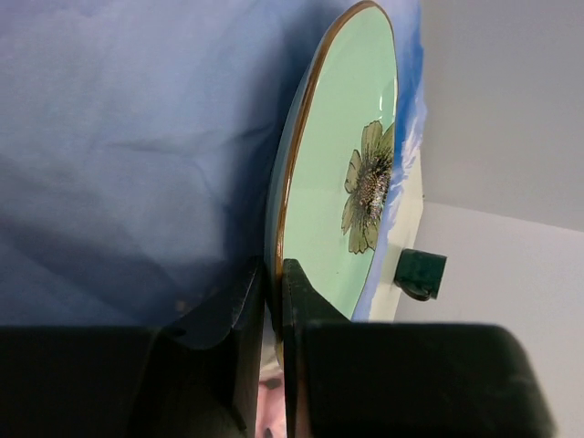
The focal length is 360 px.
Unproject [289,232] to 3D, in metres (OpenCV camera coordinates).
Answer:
(0.001, 0.003, 0.168)

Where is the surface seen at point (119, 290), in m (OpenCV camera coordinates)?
(-0.045, 0.018, 0.095)

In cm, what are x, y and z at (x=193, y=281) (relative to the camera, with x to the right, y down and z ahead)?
(-3.2, 1.9, 12.2)

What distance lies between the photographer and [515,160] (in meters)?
0.623

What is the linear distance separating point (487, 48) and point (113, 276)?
1.567 ft

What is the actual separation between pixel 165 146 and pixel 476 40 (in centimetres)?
44.2

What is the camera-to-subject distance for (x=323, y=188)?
195mm

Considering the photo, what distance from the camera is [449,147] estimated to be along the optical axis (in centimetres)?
66.1

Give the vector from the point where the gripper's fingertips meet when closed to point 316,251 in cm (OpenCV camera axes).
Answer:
(2.2, -0.1, 6.1)

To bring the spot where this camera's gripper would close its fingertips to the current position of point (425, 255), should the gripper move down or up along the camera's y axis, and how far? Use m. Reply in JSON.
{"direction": "down", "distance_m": 0.047}

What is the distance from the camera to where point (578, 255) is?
0.856 meters

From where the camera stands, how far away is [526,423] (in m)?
0.029

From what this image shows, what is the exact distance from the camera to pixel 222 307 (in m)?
0.093

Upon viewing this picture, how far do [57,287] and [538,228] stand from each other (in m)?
1.072

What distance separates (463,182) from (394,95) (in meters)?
0.623

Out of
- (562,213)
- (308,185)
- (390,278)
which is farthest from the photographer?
(562,213)

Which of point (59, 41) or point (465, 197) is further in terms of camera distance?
point (465, 197)

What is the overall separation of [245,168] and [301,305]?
64 mm

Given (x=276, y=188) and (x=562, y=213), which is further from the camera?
(x=562, y=213)

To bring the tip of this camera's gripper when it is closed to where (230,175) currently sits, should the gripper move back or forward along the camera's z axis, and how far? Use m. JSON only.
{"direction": "back", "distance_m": 0.023}

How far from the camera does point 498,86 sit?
46.3 centimetres

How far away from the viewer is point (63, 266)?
0.079m

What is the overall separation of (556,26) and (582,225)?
1.984 ft

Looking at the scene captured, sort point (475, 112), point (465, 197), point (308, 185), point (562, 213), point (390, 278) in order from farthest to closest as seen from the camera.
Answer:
1. point (465, 197)
2. point (562, 213)
3. point (390, 278)
4. point (475, 112)
5. point (308, 185)

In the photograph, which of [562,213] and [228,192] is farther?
[562,213]

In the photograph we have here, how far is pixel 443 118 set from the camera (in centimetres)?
58.1

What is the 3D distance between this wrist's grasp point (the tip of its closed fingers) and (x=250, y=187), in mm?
34
